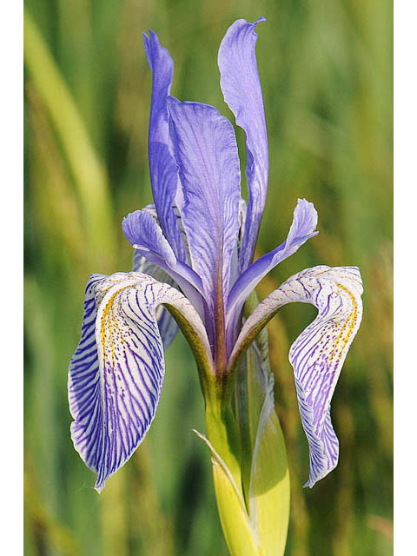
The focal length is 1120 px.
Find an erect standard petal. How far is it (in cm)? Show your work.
Location: (248, 120)
Edges: (239, 19), (246, 268)
Apparent span = √((246 − 239)² + (268 − 19)²) = 249 px
Actual span ≈ 5.8 cm
Depth = focal length × actual span / apparent span = 1120 × 5.8 / 249 = 26.1 cm
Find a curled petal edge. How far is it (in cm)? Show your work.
Location: (314, 349)
Edges: (311, 486), (314, 268)
Apparent span = √((314 − 311)² + (486 − 268)²) = 218 px
Actual span ≈ 4.9 cm
Depth = focal length × actual span / apparent span = 1120 × 4.9 / 218 = 25.2 cm
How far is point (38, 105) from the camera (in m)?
0.327
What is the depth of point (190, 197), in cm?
25.5
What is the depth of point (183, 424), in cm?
32.1
